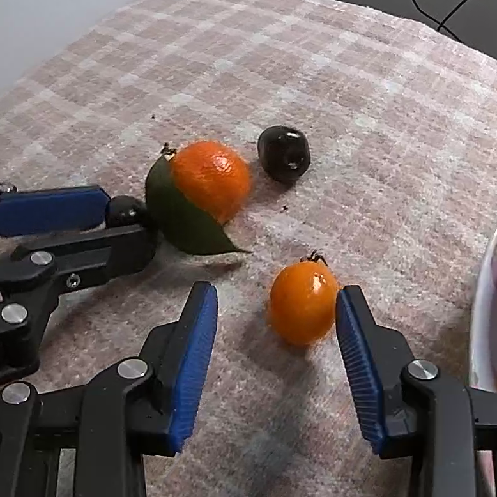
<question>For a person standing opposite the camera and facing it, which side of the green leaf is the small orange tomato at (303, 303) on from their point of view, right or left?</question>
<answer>left</answer>
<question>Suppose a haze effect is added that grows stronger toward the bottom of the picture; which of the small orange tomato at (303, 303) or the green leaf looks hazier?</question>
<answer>the small orange tomato</answer>
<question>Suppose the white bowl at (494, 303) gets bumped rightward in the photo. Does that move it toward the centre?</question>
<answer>no</answer>
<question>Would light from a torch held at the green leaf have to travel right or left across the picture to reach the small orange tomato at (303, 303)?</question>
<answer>right</answer>
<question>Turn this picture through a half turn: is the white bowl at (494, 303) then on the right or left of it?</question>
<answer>left</answer>
